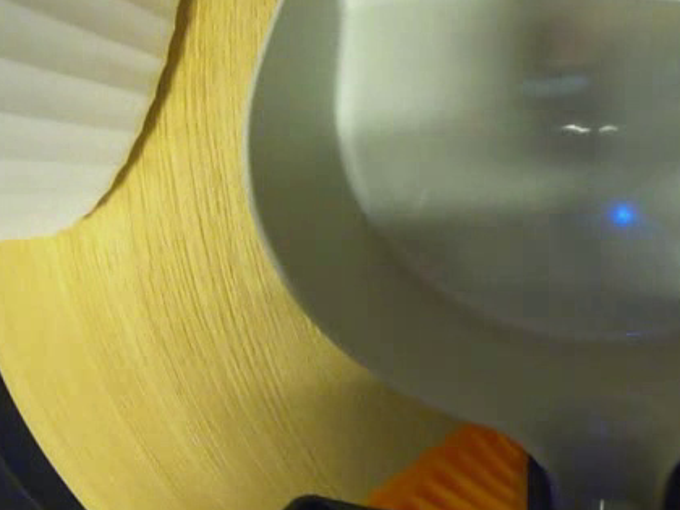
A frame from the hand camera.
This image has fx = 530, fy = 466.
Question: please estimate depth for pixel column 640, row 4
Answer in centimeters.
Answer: 10.9 cm

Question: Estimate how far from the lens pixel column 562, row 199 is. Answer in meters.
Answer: 0.129 m

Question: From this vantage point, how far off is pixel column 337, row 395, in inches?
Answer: 6.8 in

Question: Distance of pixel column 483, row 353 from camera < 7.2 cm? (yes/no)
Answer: no

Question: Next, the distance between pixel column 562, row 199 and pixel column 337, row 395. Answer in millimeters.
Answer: 105 mm

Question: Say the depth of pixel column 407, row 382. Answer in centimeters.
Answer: 12.4 cm

